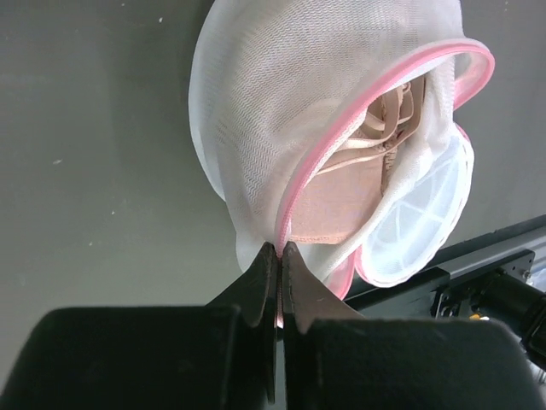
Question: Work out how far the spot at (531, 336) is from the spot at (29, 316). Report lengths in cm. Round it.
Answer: 46 cm.

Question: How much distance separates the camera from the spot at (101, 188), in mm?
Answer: 190 mm.

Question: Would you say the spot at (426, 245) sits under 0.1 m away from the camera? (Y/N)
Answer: N.

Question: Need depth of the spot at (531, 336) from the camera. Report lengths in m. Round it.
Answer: 0.36 m.

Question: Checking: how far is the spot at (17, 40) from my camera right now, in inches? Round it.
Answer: 6 in.

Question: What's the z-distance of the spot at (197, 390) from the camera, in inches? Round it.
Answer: 1 in.

